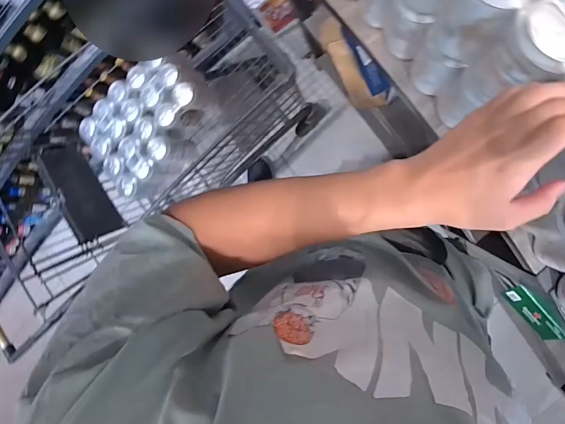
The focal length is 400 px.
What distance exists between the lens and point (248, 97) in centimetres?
109.1

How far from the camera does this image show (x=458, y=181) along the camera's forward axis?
10.07 inches

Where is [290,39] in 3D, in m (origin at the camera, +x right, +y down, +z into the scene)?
(0.010, -0.622, 1.357)

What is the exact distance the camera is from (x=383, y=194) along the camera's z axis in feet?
0.95

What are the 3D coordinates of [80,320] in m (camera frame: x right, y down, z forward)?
(-0.130, 0.067, 0.223)

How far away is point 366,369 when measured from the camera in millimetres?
222

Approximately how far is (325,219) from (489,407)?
191mm

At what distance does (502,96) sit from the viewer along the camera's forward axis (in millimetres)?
252

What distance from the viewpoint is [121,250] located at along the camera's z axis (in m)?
0.29

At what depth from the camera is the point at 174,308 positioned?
243mm

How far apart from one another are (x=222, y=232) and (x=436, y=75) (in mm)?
347

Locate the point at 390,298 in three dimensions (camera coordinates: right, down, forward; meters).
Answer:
(0.086, 0.072, 0.314)

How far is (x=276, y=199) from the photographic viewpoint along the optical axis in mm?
314

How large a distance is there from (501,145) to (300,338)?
7.17 inches

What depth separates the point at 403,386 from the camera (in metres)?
0.22
